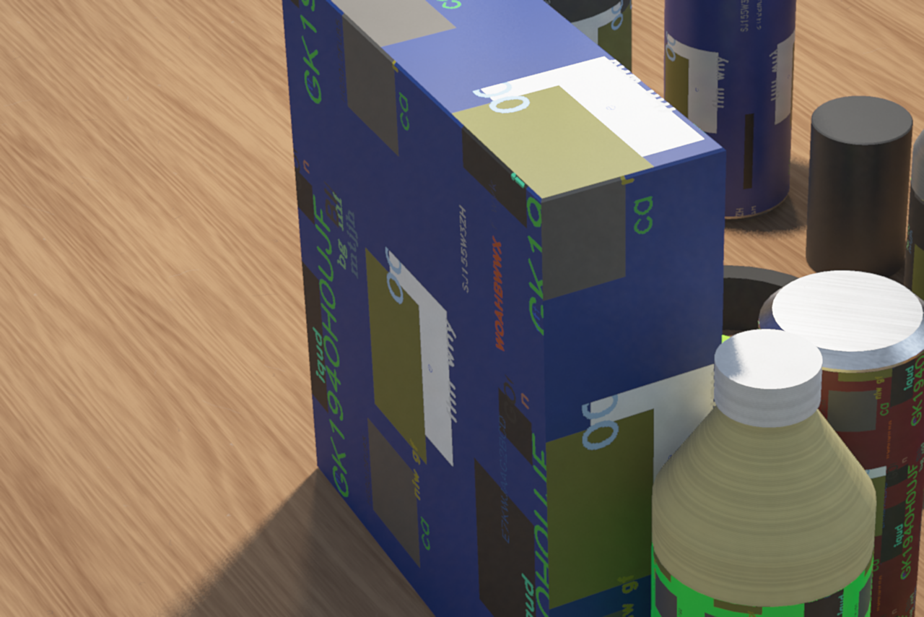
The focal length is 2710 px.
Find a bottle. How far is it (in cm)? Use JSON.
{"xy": [763, 497], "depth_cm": 75.8}
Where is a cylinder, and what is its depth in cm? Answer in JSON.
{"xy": [858, 186], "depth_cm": 105.8}
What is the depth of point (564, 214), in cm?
74.5
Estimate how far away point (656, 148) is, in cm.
76.1
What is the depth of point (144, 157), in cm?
118.9
